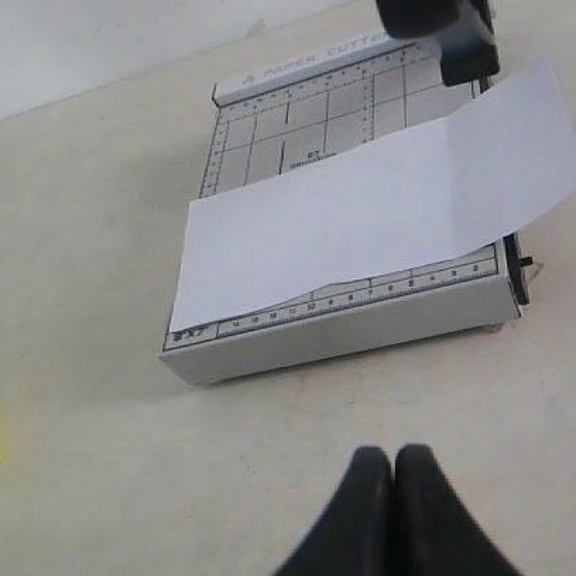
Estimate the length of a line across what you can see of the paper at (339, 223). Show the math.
Real size ≈ 21.5 cm
Opposite edges: (176, 290), (572, 128)
Size in pixels = √((572 - 176)² + (290 - 128)²) = 428 px
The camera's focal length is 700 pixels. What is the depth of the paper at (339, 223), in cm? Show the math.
Distance from the camera = focal length × real size / size in pixels = 700 × 21.5 / 428 = 35.2 cm
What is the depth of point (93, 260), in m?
0.483
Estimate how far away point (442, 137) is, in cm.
37.2
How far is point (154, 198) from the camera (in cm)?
50.3
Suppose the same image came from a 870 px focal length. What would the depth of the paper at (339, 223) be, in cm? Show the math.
Distance from the camera = focal length × real size / size in pixels = 870 × 21.5 / 428 = 43.7 cm
